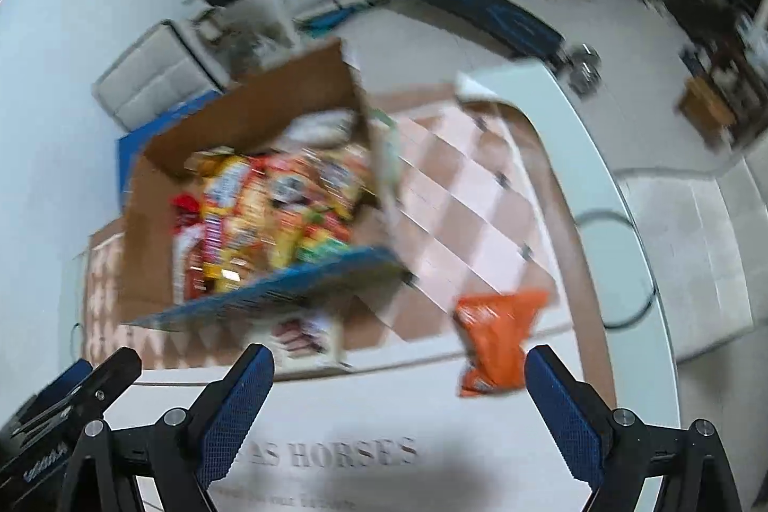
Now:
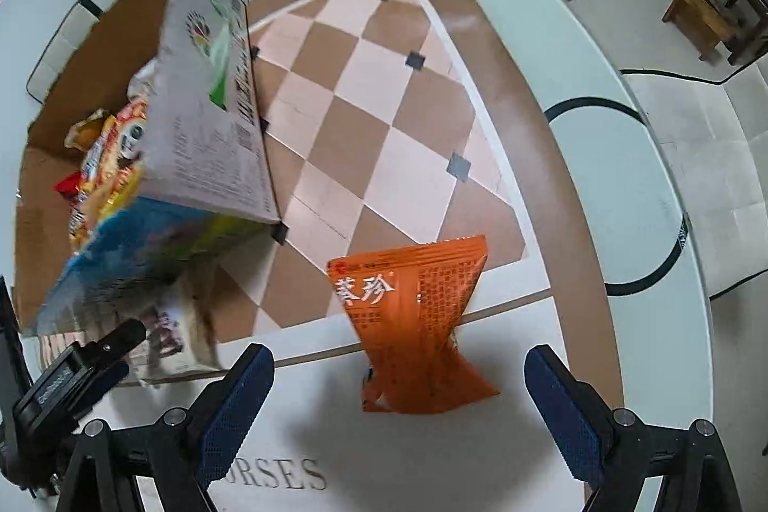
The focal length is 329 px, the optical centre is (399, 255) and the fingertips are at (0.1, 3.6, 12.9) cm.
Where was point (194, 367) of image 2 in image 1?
[334, 365]
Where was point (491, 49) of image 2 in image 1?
[546, 175]
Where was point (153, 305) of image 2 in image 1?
[297, 316]
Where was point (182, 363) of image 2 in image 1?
[322, 361]
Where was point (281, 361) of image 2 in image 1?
[400, 364]
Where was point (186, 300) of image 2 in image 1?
[331, 316]
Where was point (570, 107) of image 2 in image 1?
[590, 217]
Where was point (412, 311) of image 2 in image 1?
[507, 331]
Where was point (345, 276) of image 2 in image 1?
[466, 307]
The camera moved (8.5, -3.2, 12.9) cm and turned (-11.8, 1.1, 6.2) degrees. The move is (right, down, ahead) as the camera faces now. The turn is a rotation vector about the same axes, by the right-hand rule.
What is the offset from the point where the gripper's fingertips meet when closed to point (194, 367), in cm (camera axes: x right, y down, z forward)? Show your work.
Match in image 1: (334, 365)
Lens distortion: too large to triangulate
Depth ≈ 20.2 cm
Right of the camera ≈ -15.4 cm
Down from the camera ≈ 8.4 cm
From the fingertips = (right, down, depth) − fingertips = (-15.4, 8.4, 20.2) − (0.1, 3.6, 12.9) = (-15.5, 4.8, 7.3) cm
If I closed now, would that point be between the fingertips? no
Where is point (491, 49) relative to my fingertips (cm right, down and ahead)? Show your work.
Match in image 1: (546, 175)
Lens distortion: too large to triangulate
Depth ≈ 19.0 cm
Right of the camera ≈ 6.5 cm
Down from the camera ≈ -14.5 cm
From the fingertips = (right, down, depth) − fingertips = (6.5, -14.5, 19.0) − (0.1, 3.6, 12.9) = (6.4, -18.1, 6.1) cm
If I closed now, would that point be between the fingertips? no
